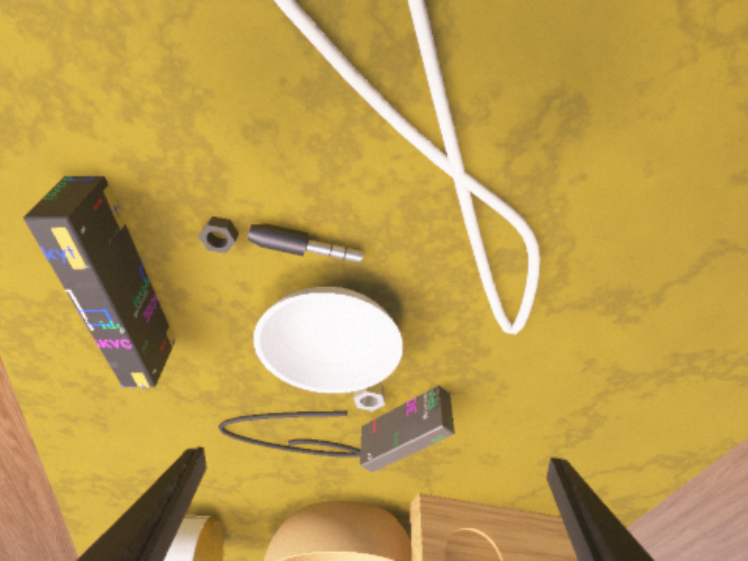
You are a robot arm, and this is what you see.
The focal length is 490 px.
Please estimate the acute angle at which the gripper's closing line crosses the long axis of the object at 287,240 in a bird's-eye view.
14 degrees
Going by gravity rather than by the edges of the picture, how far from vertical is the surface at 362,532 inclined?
10 degrees
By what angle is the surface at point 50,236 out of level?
0 degrees
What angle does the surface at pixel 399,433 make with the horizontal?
90 degrees
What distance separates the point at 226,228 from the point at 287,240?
3.1 cm
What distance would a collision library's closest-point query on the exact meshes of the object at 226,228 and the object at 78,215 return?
3.9 cm
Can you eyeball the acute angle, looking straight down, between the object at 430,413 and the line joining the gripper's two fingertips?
44 degrees
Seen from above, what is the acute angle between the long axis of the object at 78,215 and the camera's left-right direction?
88 degrees
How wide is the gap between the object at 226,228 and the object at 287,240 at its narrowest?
0.7 cm
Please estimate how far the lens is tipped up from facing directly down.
41 degrees
